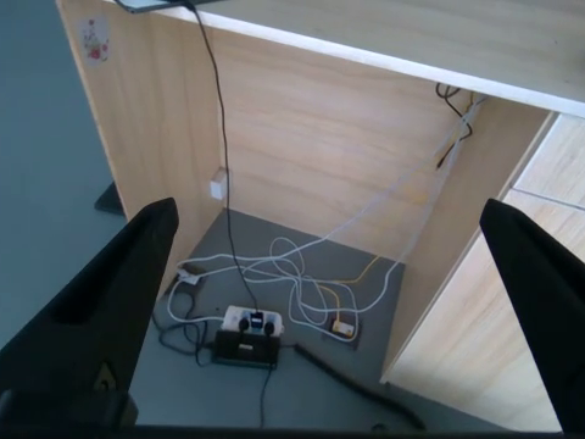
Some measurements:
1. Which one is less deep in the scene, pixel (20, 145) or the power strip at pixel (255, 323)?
The power strip at pixel (255, 323).
